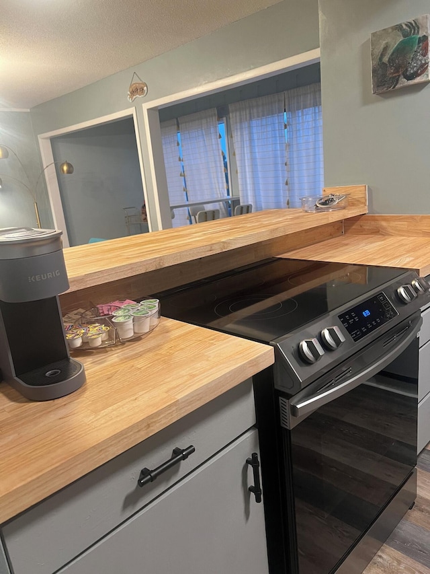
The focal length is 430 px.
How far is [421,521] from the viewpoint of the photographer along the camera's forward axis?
1.57 meters

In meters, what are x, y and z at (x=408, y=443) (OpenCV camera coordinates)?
(0.70, 0.56, 1.54)

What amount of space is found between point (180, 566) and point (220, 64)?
3.38 metres

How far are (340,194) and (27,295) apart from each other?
1935 millimetres

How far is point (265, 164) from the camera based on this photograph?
5.84 meters

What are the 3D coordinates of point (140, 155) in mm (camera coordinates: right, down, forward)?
(-741, -1315, 4262)

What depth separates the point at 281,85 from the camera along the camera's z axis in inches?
215

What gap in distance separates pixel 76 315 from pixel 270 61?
2.58m

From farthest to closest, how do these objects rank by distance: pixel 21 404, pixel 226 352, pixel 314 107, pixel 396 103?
pixel 314 107, pixel 396 103, pixel 226 352, pixel 21 404

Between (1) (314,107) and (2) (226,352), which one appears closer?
(2) (226,352)

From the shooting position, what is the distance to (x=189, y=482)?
34.8 inches

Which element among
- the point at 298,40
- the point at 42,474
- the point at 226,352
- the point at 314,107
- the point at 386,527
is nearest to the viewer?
the point at 42,474

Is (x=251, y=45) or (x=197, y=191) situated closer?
(x=251, y=45)

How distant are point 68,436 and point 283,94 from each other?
551 centimetres

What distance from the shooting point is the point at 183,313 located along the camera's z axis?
133 cm

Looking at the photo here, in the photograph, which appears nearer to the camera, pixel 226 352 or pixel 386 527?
pixel 226 352

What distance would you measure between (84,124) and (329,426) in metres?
4.51

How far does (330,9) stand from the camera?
2133 mm

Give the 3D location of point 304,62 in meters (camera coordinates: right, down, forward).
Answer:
(0.59, -1.48, 2.81)

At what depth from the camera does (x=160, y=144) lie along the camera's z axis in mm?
4199

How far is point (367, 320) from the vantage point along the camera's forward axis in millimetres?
1229

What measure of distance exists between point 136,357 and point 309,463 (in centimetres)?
52

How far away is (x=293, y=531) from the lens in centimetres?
109
